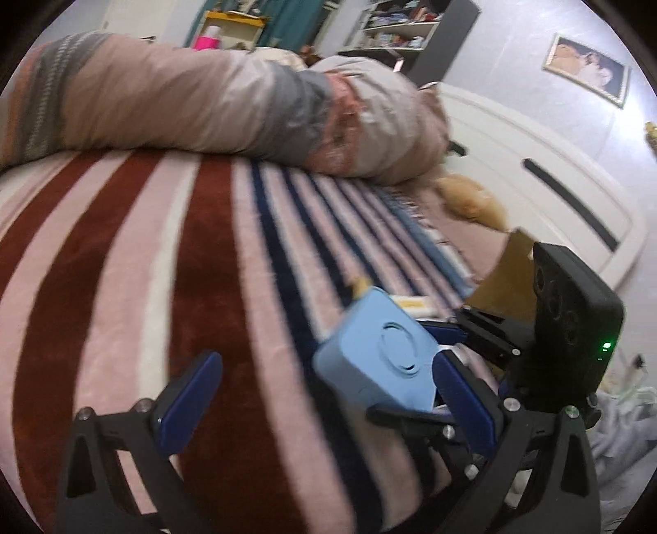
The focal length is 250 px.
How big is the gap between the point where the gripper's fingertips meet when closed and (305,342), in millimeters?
100

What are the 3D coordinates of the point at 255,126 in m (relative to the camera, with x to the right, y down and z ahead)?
(-0.144, -0.303, 0.424)

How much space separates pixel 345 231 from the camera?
42.9cm

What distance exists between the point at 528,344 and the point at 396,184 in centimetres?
77.5

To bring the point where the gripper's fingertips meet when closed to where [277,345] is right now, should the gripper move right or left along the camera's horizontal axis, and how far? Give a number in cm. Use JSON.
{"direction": "left", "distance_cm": 4.3}

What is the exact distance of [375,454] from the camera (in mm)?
166

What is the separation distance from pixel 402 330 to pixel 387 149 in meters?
0.565

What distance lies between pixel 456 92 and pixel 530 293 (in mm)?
1374

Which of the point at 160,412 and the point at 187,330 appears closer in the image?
the point at 160,412

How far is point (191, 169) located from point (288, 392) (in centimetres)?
40.4

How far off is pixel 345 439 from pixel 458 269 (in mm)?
483

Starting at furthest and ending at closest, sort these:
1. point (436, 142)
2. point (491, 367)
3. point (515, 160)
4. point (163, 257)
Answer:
1. point (515, 160)
2. point (436, 142)
3. point (491, 367)
4. point (163, 257)

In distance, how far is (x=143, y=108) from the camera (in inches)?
10.70

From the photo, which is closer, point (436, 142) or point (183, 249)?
point (183, 249)

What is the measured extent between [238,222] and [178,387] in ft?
0.915

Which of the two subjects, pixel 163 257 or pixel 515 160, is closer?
pixel 163 257

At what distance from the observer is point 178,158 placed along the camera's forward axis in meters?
0.382

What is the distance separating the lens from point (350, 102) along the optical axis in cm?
49.7

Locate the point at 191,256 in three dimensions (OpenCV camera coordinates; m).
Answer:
(-0.143, -0.023, 0.239)

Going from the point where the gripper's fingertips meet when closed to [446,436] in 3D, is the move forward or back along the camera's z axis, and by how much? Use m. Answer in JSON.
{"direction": "back", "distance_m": 0.025}

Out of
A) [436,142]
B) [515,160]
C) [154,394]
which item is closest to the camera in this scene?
[154,394]

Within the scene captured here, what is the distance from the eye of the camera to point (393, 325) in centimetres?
16.4

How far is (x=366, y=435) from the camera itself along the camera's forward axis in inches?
6.98

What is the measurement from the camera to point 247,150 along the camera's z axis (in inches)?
18.79

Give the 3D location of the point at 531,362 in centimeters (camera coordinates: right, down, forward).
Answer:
(15.0, 6.1, 13.1)

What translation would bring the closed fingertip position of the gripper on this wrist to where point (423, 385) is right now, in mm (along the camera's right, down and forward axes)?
(64, 36, 16)

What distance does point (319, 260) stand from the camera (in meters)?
0.331
